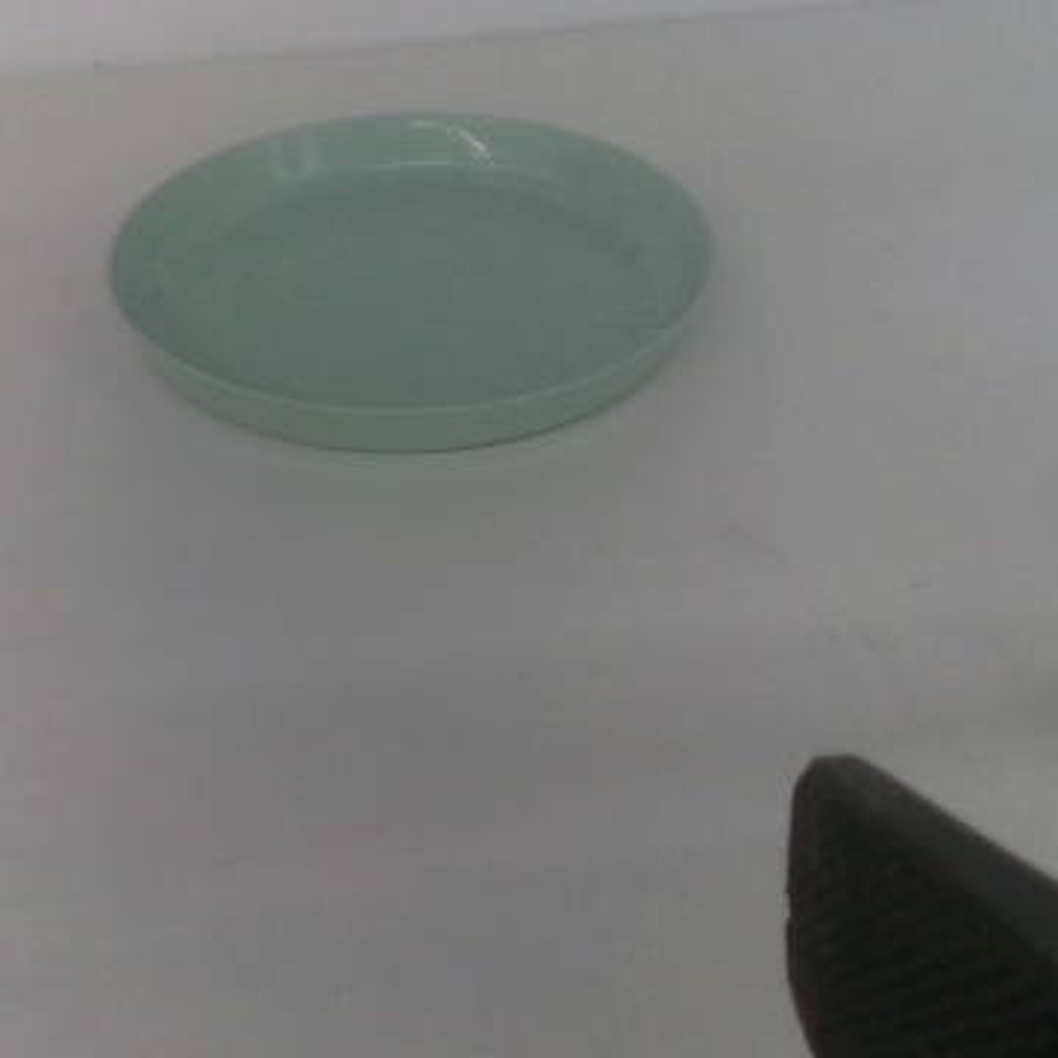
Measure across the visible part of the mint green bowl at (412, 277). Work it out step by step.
Actual size ≈ 18.3 cm
Opposite edges: (110, 282), (703, 282)
Size in the image = 703 - 110 = 593 px
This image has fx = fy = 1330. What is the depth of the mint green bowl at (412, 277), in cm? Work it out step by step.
Depth = focal length × actual size / size in the image = 1330 × 18.3 / 593 = 41.0 cm
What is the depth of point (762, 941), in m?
0.244
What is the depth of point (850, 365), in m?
0.384
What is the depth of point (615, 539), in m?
0.332
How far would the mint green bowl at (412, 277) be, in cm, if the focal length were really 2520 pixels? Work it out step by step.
Depth = focal length × actual size / size in the image = 2520 × 18.3 / 593 = 77.8 cm
